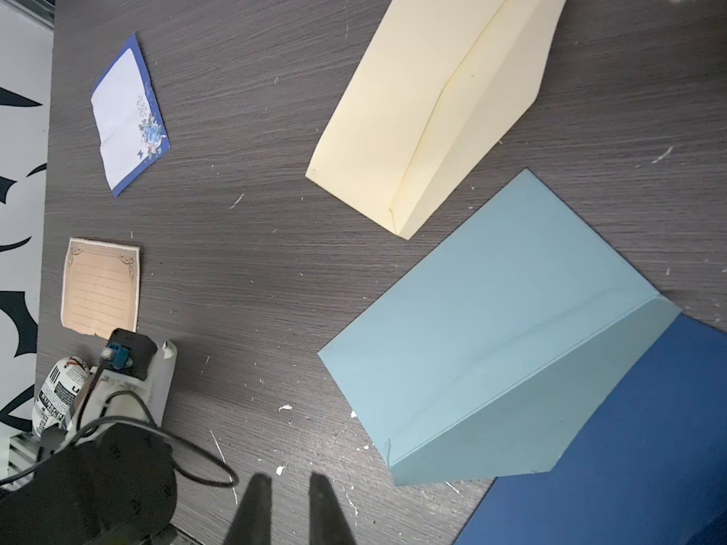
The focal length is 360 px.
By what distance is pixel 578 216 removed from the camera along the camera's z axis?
27.8 centimetres

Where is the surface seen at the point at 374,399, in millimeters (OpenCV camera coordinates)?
(7, 104, 318)

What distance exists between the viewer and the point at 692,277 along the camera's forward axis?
0.843 ft

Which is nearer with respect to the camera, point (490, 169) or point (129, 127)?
point (490, 169)

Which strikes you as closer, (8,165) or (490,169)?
(490,169)

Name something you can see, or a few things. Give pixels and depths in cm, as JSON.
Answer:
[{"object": "light blue envelope", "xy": [496, 319], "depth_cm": 28.9}]

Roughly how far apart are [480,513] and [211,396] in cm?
28.2

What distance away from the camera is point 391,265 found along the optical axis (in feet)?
1.052

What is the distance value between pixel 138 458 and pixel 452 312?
237mm

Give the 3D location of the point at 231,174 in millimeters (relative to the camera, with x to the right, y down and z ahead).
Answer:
(-150, -103, 386)

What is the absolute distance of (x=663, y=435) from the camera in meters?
0.254

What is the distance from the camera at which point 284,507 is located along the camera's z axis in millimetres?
347

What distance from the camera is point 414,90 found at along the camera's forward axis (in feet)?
1.044

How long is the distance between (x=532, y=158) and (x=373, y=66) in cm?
15.3

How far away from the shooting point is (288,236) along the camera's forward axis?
0.358m

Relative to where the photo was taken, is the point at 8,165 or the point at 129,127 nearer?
the point at 129,127

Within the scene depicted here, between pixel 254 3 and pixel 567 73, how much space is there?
31.1cm

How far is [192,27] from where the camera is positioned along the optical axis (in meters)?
0.416
